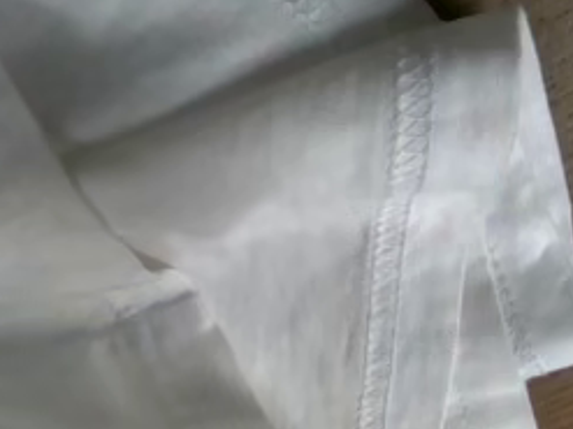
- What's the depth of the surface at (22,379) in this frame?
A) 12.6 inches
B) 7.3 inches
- B) 7.3 inches
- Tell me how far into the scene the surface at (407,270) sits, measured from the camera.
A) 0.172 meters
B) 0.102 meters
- A) 0.172 meters
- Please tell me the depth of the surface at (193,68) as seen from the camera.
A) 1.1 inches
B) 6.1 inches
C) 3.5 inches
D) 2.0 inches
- B) 6.1 inches
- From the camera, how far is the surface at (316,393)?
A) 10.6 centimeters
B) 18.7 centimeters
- B) 18.7 centimeters
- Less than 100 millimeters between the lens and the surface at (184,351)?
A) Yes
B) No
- B) No
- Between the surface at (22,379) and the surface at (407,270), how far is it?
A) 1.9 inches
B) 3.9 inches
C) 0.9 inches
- B) 3.9 inches
